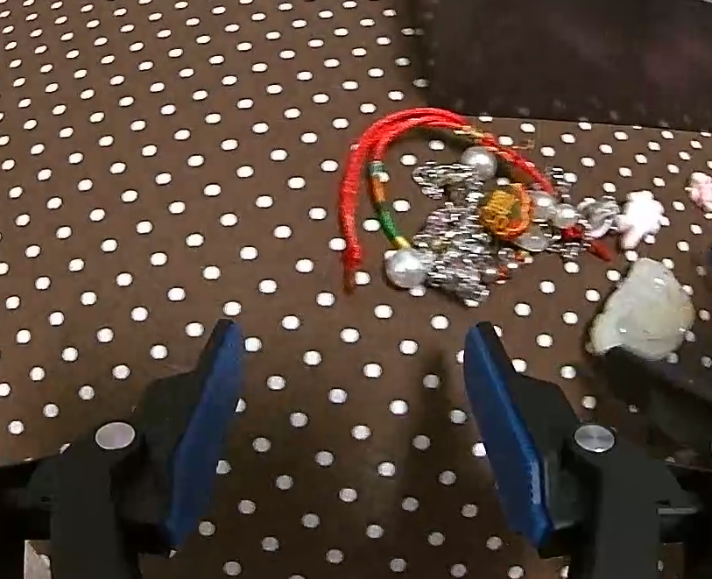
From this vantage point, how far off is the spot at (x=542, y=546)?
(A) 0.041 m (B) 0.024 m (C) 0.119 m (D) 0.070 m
D
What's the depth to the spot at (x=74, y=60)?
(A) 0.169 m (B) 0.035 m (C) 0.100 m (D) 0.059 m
A
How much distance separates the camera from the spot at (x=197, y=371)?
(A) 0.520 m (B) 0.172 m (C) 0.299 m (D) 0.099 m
D
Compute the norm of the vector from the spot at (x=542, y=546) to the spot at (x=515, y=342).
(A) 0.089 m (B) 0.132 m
A
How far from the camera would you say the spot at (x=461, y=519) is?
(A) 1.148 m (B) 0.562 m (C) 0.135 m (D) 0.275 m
C
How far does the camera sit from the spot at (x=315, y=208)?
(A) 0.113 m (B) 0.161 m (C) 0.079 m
B
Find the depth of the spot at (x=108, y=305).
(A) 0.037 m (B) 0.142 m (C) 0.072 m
B
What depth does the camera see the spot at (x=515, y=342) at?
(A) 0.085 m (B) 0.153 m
B
